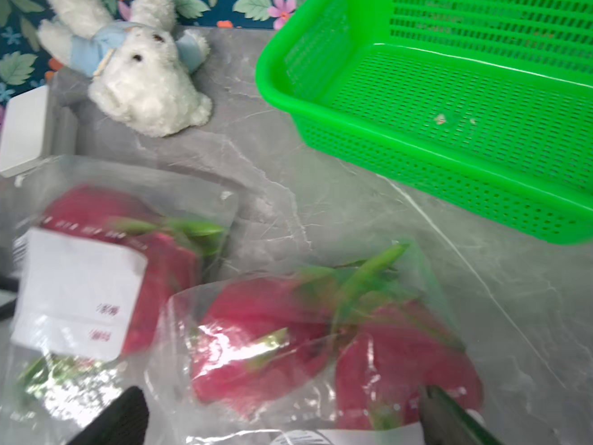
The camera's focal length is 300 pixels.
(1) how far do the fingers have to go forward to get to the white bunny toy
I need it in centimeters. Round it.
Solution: ~35 cm
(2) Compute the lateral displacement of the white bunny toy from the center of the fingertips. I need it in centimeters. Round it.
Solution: left: 16 cm
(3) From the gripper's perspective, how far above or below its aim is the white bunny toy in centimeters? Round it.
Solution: up: 9 cm
